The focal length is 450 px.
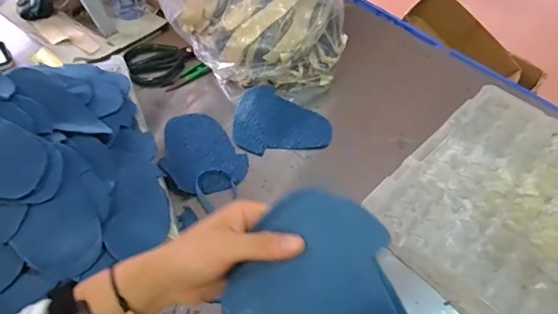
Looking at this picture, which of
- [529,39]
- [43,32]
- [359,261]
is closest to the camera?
[359,261]

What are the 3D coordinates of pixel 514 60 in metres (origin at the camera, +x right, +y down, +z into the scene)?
(1.104, -0.450, 2.088)

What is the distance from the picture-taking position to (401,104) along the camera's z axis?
2.913ft

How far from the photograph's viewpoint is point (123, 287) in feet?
1.085

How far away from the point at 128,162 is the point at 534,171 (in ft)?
1.901

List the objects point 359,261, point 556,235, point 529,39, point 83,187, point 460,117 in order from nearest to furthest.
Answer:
point 359,261 → point 83,187 → point 556,235 → point 460,117 → point 529,39

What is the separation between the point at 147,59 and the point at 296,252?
617mm

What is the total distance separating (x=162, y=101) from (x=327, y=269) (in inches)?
21.45

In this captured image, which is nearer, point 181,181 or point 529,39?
point 181,181

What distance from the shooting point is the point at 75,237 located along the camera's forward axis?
0.501 m

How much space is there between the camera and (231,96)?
76.6cm

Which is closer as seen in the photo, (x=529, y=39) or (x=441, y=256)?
(x=441, y=256)

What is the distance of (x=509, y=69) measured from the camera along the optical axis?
6.926 feet

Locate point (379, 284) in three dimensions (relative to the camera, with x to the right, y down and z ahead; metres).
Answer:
(0.066, 0.083, 0.292)

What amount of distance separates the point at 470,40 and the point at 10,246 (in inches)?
81.10

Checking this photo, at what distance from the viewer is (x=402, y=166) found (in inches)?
25.74

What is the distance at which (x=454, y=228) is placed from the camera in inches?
23.30

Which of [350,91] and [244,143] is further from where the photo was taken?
[350,91]

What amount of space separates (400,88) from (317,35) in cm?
22.9

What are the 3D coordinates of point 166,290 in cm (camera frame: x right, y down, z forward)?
(-8.4, 10.0, 33.5)

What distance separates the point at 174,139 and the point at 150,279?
0.395 m

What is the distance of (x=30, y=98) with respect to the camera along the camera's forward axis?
0.551 m

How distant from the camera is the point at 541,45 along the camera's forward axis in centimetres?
237.6
